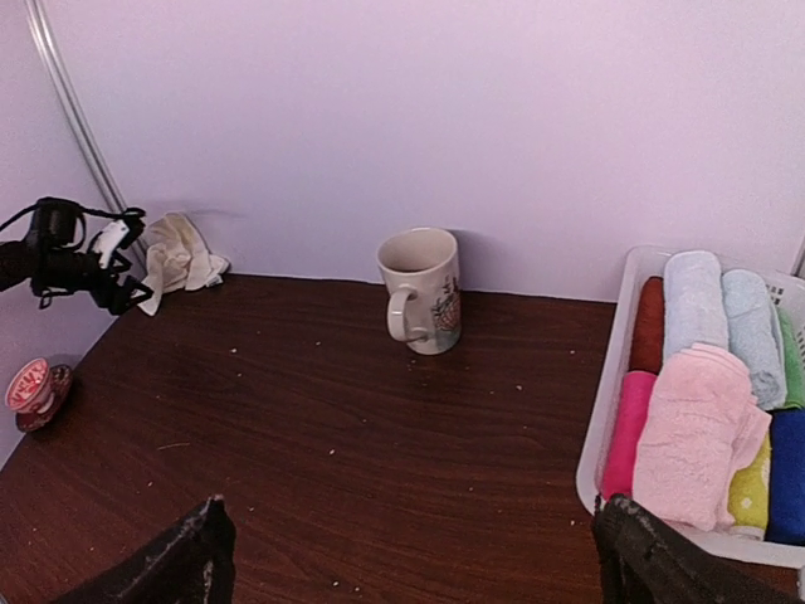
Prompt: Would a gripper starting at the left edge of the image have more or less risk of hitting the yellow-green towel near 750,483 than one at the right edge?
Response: less

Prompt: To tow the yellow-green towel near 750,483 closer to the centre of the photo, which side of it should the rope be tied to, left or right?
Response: left

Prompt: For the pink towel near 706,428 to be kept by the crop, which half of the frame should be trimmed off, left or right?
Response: left

